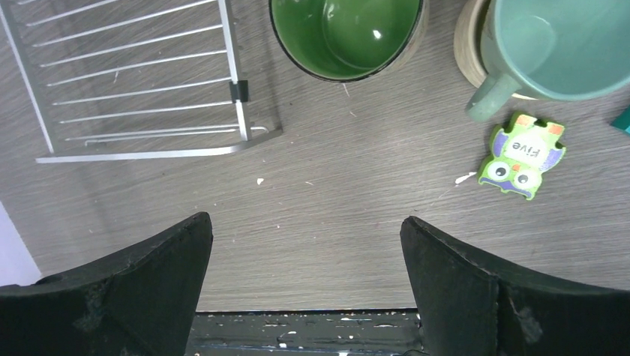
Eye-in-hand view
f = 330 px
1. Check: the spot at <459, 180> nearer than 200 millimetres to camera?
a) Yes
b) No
b
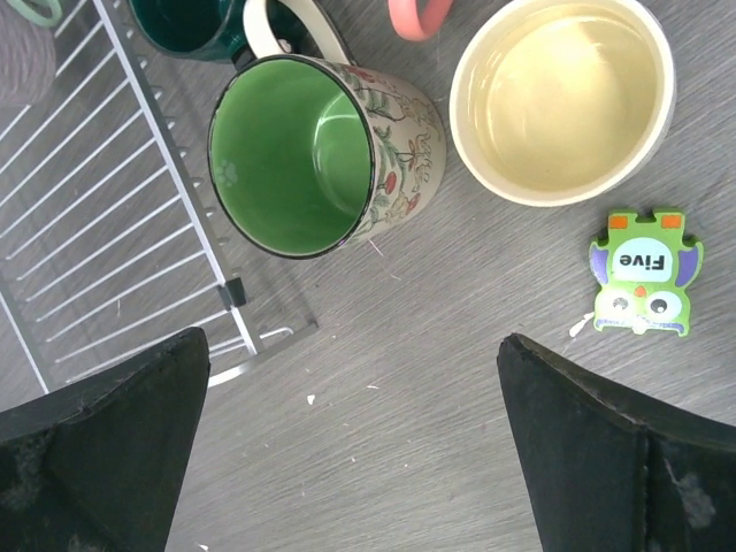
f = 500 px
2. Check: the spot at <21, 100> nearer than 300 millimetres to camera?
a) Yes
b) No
b
